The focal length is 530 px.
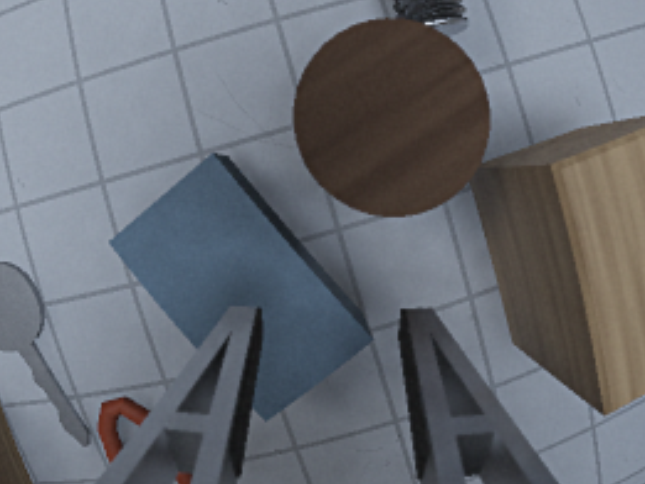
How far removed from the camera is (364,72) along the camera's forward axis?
94 millimetres

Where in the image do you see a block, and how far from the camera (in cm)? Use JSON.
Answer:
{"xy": [243, 262], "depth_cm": 11.2}

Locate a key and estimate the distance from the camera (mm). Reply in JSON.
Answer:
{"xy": [18, 329], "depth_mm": 133}

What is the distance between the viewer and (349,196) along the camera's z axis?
0.097 meters

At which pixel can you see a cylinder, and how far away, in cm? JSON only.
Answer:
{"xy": [391, 117], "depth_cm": 9.5}

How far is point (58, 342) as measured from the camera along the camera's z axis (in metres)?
0.137

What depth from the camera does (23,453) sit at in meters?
0.141

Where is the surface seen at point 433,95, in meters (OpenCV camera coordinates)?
(0.021, -0.027, 0.095)

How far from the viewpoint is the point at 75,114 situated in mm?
129

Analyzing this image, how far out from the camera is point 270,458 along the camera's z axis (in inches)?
5.60

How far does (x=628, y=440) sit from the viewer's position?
14.6cm

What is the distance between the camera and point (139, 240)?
4.38 inches

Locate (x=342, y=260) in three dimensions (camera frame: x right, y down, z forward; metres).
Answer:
(0.005, 0.005, 0.135)
